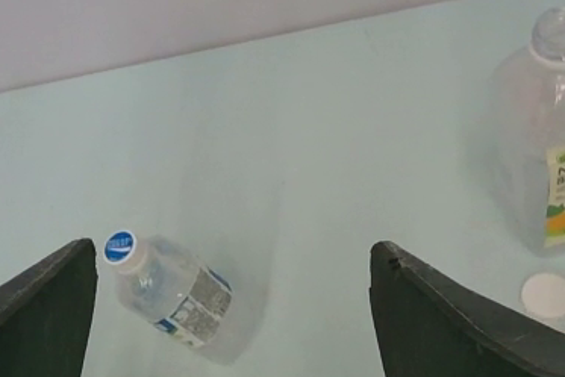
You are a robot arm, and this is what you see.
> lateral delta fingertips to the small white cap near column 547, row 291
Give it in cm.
Right by 25.3 centimetres.
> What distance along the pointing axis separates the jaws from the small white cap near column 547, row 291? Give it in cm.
15.4 centimetres.
